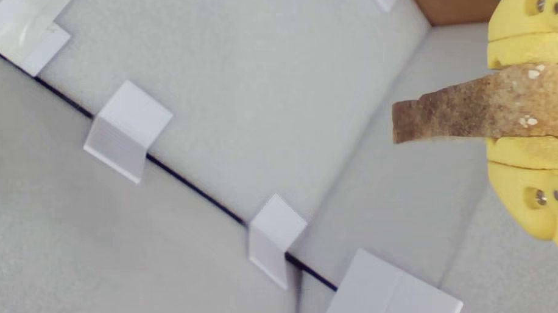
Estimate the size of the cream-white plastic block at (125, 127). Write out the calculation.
Actual size ≈ 7.5 cm
Opposite edges: (100, 111), (151, 144)
Apparent size = √((151 - 100)² + (144 - 111)²) = 61 px
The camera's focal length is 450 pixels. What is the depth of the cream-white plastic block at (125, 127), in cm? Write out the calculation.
Depth = focal length · actual size / apparent size = 450 · 7.5 / 61 = 55.3 cm
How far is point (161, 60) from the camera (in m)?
0.564
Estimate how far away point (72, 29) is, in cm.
51.4
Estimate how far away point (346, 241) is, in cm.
62.8
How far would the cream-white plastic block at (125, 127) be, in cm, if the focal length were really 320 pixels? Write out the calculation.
Depth = focal length · actual size / apparent size = 320 · 7.5 / 61 = 39.3 cm
